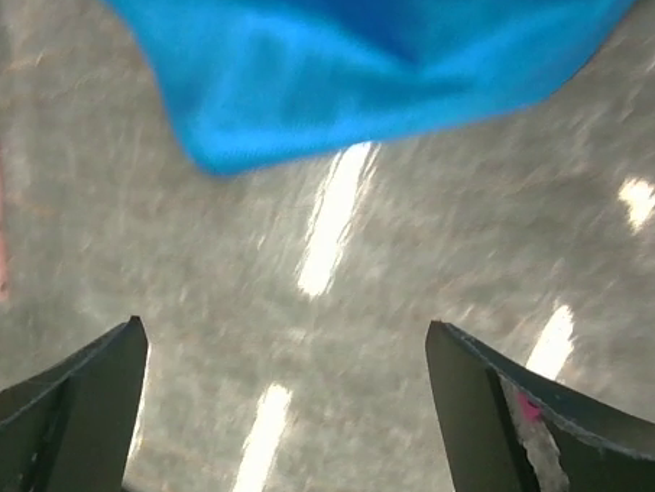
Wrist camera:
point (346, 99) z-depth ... 24.4 centimeters.
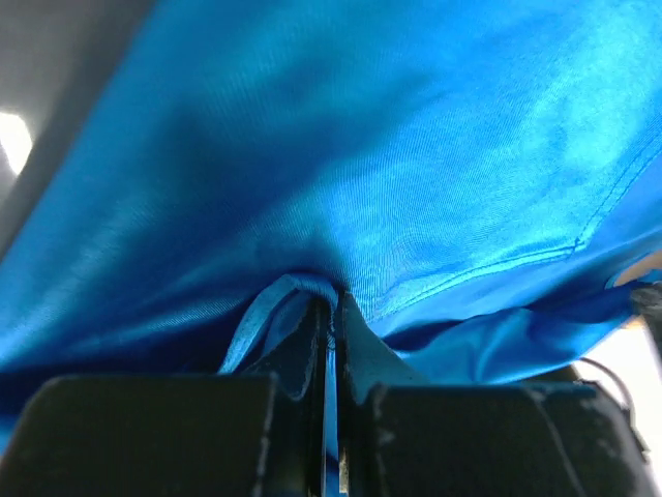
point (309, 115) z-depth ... 9.0 centimeters.
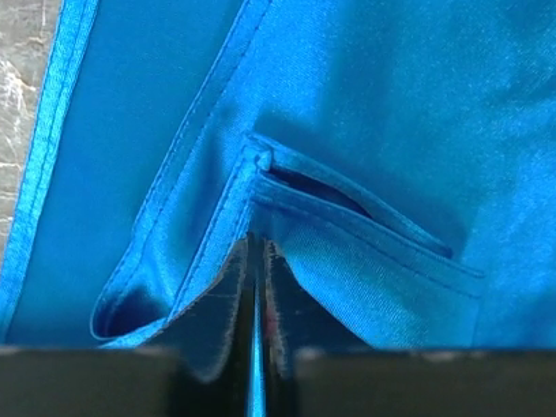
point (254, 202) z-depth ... 14.5 centimeters.
